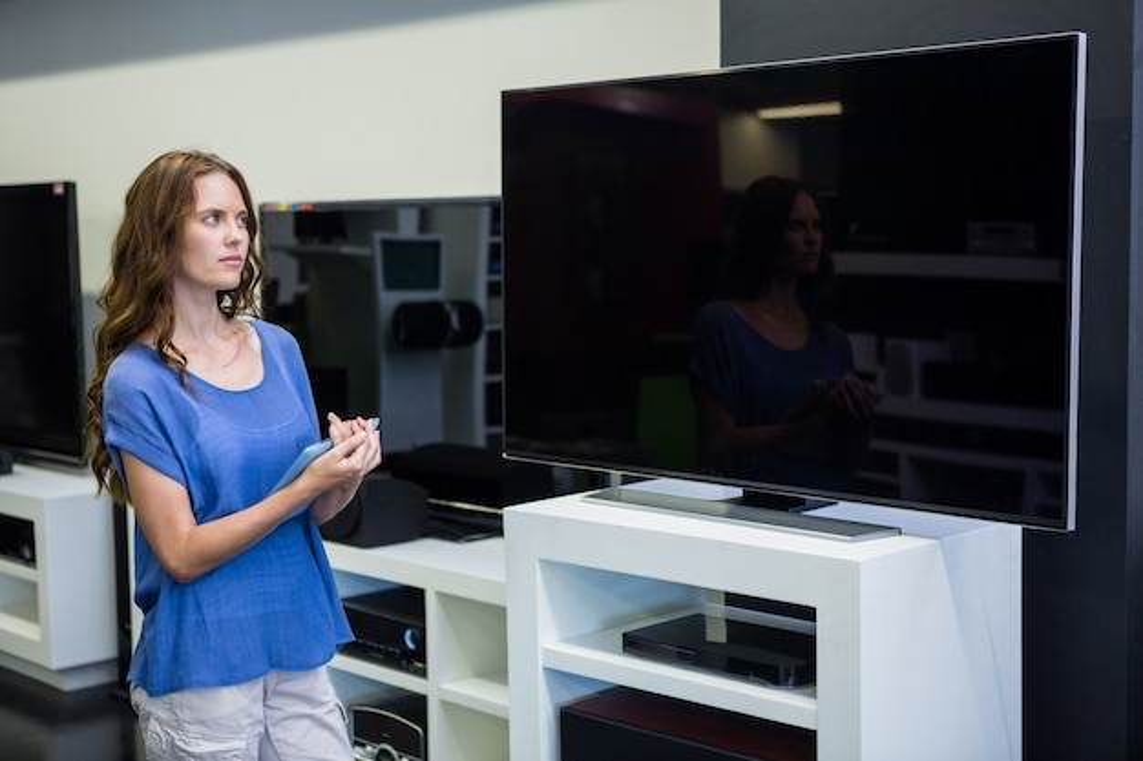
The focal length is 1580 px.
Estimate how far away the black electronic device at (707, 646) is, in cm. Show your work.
Edges: (622, 633), (815, 670)
Physical size ≈ 32.6 cm
Size in the image = √((815 - 622)² + (670 - 633)²) = 197 px
Depth = focal length × physical size / size in the image = 1580 × 32.6 / 197 = 261.5 cm
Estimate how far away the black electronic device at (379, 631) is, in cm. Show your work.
Edges: (408, 586), (408, 673)
Physical size ≈ 19.5 cm
Size in the image = 673 - 586 = 87 px
Depth = focal length × physical size / size in the image = 1580 × 19.5 / 87 = 354.1 cm
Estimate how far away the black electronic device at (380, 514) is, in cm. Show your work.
Edges: (319, 527), (426, 527)
Physical size ≈ 24.6 cm
Size in the image = 426 - 319 = 107 px
Depth = focal length × physical size / size in the image = 1580 × 24.6 / 107 = 363.3 cm
